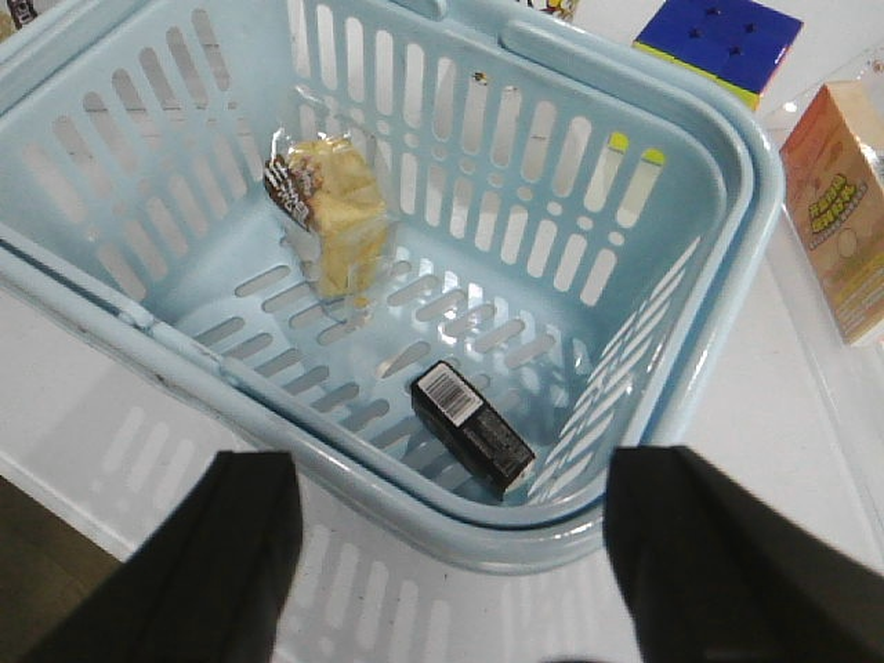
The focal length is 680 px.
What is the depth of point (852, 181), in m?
0.43
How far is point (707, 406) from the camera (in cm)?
42.5
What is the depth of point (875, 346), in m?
0.45
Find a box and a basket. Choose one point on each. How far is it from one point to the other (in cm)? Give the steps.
Box: pixel (833, 151), depth ≈ 44.3 cm
Basket: pixel (587, 192), depth ≈ 36.0 cm
Difference in the image plane ≈ 18.1 cm
Depth difference = 44.3 − 36.0 = 8.3 cm
Straight-line distance = √(difference in the image plane² + depth difference²) = √(18.1² + 8.3²) = 19.9 cm
